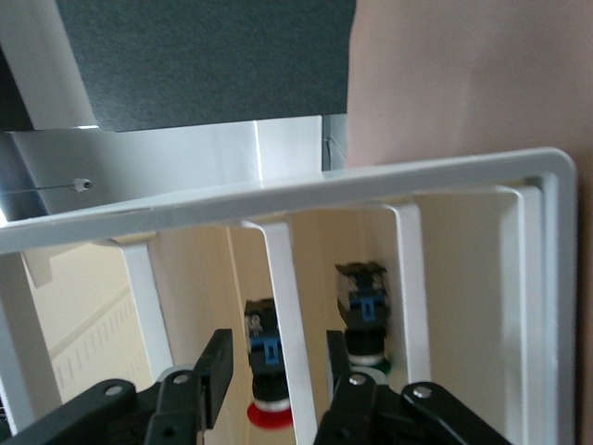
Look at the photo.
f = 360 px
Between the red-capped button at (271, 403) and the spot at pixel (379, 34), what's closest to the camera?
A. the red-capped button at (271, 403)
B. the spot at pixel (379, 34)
A.
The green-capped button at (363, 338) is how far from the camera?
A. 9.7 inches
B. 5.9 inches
A.
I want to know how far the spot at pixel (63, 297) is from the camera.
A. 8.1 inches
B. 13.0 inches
A.
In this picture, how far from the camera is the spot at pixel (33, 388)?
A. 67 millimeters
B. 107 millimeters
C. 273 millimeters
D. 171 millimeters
D.
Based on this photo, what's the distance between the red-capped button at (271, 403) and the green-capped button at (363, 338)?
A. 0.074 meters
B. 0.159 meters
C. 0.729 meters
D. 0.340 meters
A.
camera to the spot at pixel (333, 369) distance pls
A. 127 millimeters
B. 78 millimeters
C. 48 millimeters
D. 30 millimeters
A.
